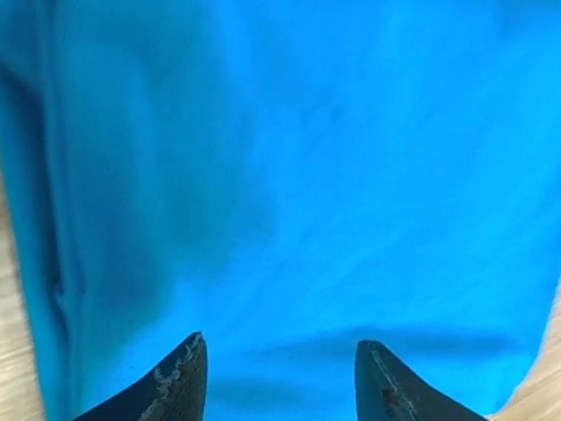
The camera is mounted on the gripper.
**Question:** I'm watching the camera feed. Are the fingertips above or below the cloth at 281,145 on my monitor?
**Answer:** The fingertips appear below the cloth at 281,145 in the photo.

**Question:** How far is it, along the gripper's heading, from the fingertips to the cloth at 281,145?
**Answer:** Something like 4.7cm.

